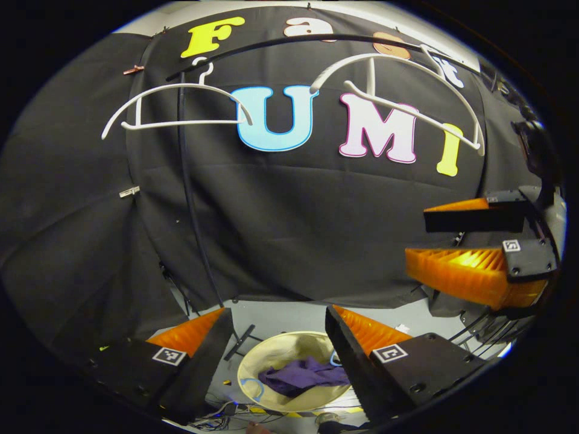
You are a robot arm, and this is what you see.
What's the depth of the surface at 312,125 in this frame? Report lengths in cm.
About 58.7 centimeters.
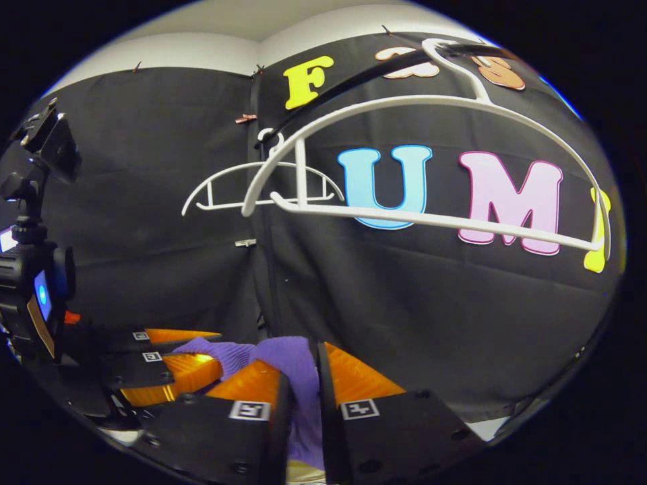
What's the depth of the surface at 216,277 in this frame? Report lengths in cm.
About 82.7 centimeters.
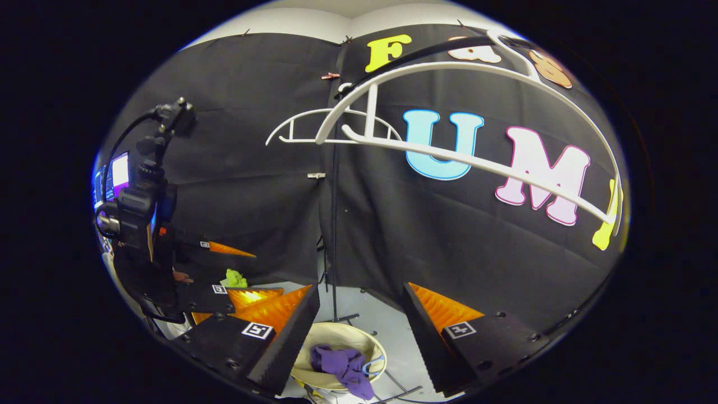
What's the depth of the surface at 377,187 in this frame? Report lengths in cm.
About 74.1 centimeters.
